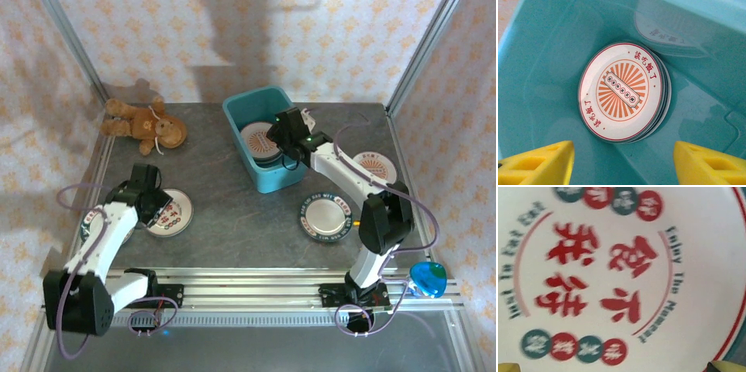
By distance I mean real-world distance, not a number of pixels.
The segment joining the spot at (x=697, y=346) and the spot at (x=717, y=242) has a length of 6.6 centimetres.
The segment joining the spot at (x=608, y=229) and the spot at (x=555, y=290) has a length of 4.3 centimetres.
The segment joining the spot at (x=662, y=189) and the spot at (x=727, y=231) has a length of 4.6 centimetres.
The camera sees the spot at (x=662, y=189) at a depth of 17.0 centimetres.
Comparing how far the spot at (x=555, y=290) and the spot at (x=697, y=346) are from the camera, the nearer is the spot at (x=555, y=290).
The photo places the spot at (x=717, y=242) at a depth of 18.5 centimetres.
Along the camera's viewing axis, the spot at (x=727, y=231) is 18.4 centimetres out.
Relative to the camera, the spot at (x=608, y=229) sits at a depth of 16.9 centimetres.
